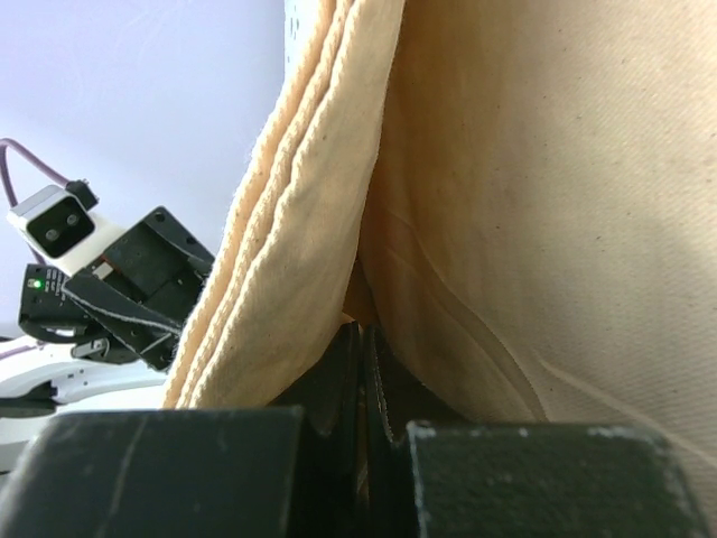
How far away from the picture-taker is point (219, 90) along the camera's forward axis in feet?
2.194

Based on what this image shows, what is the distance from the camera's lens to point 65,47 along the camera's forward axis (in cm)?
58.6

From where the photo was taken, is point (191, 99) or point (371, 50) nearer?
point (371, 50)

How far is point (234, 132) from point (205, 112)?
0.054 m

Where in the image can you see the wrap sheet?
(538, 202)

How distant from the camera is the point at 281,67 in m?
0.660

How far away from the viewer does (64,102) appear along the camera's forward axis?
0.637m

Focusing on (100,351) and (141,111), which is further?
(141,111)

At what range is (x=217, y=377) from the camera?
3.63 inches

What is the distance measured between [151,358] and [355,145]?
31.4 cm

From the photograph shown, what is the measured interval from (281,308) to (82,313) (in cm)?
38.4

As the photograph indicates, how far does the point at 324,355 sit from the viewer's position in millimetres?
108

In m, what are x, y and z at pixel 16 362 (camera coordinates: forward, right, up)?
(0.531, -0.429, -0.106)

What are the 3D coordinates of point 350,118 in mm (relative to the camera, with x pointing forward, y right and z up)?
(92, -4, 33)

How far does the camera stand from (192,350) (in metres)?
0.094

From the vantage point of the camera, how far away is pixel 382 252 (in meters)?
0.160

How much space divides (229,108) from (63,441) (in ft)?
2.433

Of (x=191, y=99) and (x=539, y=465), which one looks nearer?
(x=539, y=465)
